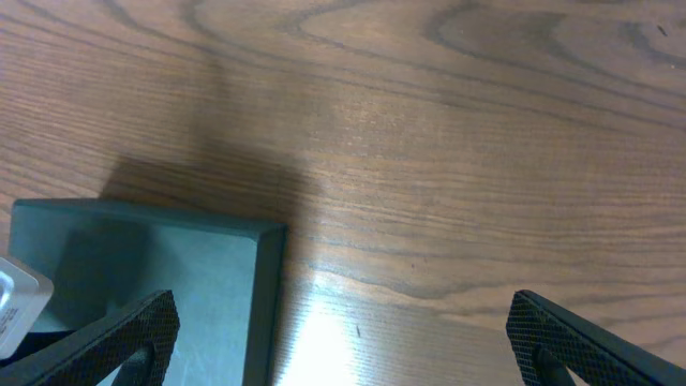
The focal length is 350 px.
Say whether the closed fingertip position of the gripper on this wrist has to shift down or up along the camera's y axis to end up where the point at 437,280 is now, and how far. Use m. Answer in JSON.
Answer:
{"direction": "down", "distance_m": 0.045}

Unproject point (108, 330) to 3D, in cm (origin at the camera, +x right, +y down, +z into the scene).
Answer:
(-4.7, 2.8, 7.0)

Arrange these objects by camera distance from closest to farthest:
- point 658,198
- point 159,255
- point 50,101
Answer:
point 159,255, point 658,198, point 50,101

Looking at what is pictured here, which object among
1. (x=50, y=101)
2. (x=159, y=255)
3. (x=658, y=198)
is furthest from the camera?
(x=50, y=101)

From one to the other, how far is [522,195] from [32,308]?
353 millimetres

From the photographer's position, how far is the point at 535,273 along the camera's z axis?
0.304 meters

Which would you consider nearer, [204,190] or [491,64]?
[491,64]

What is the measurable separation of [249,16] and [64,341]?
1.108ft

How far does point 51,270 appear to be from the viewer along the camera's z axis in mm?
265

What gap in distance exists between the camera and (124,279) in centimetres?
25.8

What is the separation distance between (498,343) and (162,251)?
11.48 inches

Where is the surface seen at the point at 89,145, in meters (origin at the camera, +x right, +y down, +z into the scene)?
(-0.256, -0.047, 0.353)

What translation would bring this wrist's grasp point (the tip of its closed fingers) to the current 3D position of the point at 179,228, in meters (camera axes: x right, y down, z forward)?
(-0.119, -0.007, 0.162)

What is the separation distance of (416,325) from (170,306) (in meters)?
0.266

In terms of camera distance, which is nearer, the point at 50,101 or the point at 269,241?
the point at 269,241

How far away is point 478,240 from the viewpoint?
1.017 feet

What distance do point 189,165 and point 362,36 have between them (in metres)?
0.207

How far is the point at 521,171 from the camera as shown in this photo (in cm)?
30.7

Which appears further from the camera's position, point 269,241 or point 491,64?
point 491,64

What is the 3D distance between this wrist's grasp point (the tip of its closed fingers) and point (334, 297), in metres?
0.237

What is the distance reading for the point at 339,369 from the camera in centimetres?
32.2

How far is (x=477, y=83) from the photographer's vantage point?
12.25 inches

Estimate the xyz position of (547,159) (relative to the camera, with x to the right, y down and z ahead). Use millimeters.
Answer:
(182, -28, 304)

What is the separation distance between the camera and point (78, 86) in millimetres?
355

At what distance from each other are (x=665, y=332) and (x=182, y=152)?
0.460m

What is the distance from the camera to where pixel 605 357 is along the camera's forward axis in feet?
0.202

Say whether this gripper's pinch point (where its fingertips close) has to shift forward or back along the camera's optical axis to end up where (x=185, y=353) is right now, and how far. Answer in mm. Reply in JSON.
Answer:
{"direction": "forward", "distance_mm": 157}
